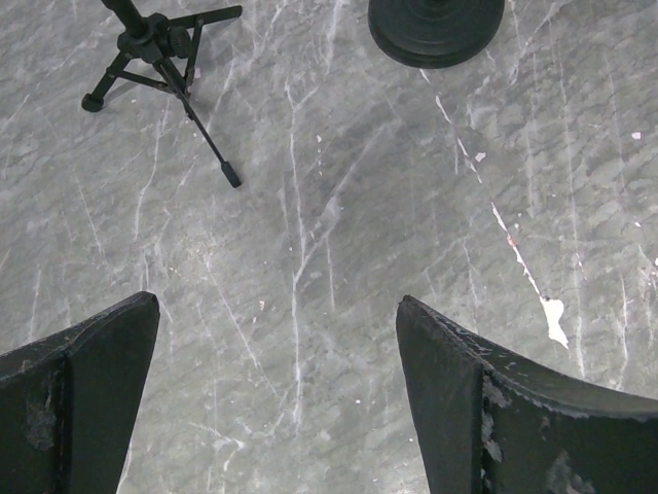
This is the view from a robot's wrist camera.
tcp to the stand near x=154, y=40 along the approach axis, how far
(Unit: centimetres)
about 23.4 cm

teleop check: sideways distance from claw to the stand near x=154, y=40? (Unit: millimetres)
96 mm left

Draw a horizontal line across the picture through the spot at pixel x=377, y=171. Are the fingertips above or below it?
below

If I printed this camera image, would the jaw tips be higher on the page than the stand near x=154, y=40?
no

